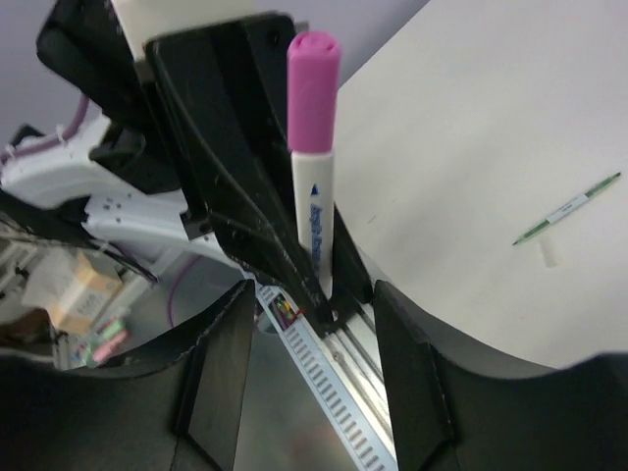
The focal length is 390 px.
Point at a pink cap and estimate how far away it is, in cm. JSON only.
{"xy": [315, 51], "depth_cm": 8.8}
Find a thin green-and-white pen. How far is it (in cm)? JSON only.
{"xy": [604, 183], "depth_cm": 43.2}
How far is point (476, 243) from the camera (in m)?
0.476
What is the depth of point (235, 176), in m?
0.150
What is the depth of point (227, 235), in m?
0.189
